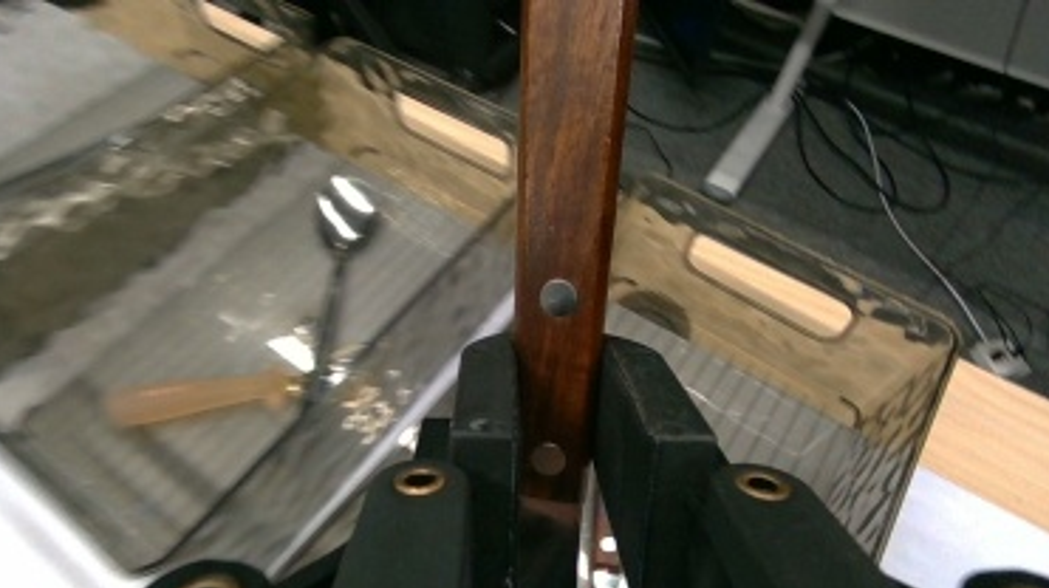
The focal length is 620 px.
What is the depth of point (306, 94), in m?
0.378
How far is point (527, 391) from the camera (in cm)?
9.1
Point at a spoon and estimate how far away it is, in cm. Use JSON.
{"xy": [346, 213], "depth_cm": 37.1}
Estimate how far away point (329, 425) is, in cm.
24.2
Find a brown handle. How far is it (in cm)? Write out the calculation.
Pixel: (575, 52)
Opposite edges: (518, 246), (608, 251)
Size in pixels = √((608 - 518)² + (251 - 246)²) = 90 px
Actual size ≈ 1.2 cm
Distance from the camera = focal length · actual size / size in pixels = 620 · 1.2 / 90 = 8.3 cm
